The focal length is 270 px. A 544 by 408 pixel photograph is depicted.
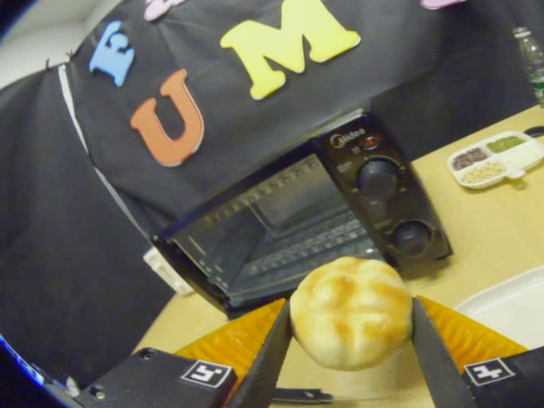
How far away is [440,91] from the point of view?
530mm

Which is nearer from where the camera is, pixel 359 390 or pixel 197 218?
pixel 359 390

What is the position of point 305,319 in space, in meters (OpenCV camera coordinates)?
(0.013, 0.065, 0.121)

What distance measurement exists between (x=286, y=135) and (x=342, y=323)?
0.69 m

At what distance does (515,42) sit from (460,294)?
0.77m

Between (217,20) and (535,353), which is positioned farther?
(217,20)

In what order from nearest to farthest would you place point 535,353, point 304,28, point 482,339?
point 535,353 → point 482,339 → point 304,28

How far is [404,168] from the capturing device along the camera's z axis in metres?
0.21

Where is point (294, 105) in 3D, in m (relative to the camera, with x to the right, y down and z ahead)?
(0.051, -0.306, 0.699)

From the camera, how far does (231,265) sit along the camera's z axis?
0.41 m

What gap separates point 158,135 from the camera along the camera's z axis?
0.90m

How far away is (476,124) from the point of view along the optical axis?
1.727 feet

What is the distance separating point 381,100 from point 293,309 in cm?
65.2

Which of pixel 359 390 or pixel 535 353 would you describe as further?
pixel 359 390

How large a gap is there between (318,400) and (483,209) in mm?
317

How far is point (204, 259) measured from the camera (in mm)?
382

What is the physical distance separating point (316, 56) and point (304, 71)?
0.06 meters

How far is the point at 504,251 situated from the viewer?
19.4 cm

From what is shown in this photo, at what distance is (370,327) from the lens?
106 mm

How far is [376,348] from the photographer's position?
0.10 metres

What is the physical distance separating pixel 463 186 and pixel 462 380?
384 millimetres

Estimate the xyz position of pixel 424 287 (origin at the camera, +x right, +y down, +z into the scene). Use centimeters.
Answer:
(15.4, 10.3, 23.8)

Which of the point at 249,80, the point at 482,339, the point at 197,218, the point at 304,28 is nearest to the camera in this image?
the point at 482,339
